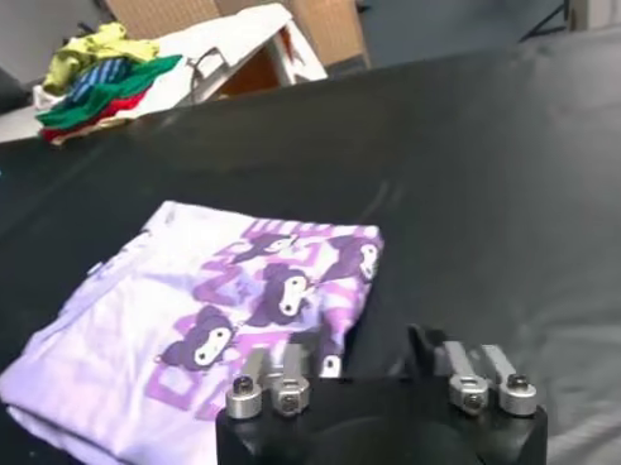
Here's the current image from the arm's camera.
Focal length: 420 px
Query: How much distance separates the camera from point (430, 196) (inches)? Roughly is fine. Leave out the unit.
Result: 13
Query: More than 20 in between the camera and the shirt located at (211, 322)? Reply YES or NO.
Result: NO.
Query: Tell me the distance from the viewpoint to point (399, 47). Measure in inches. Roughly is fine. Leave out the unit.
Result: 109
